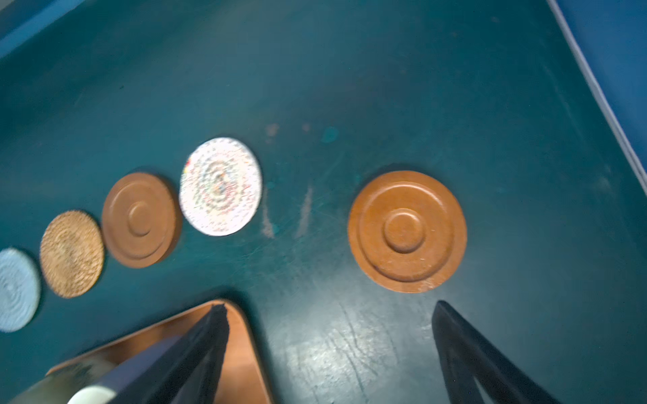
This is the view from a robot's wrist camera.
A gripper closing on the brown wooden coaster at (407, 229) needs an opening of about 110 millimeters.
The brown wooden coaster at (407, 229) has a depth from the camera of 226 millimeters.
